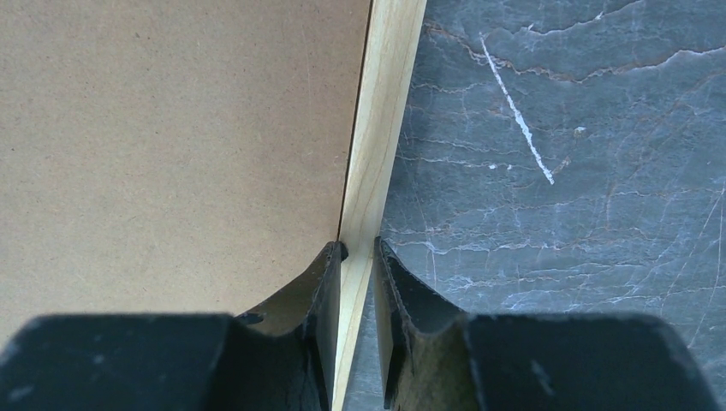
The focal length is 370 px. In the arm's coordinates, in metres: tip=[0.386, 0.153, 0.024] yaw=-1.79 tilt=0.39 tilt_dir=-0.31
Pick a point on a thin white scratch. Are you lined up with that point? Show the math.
Thin white scratch: pixel (518, 115)
Going straight down, the gripper lands at: (356, 242)
Error right in the picture: about 0.061 m
Error up in the picture: about 0.051 m
Picture right, in the arm's axes = (cos(yaw), sin(yaw)) = (cos(-1.79), sin(-1.79)) = (-0.217, -0.976)
Picture up, in the arm's axes = (-sin(yaw), cos(yaw)) = (0.976, -0.217)
Move = error right * picture right + error up * picture up = 0.061 * (-0.217, -0.976) + 0.051 * (0.976, -0.217) = (0.037, -0.071) m
New position = tip + move = (0.386, 0.153) + (0.037, -0.071) = (0.423, 0.082) m
Distance to move = sqrt(0.037^2 + (-0.071)^2) = 0.080 m
Lined up (within 0.02 m)? 0.080 >= 0.02, so no
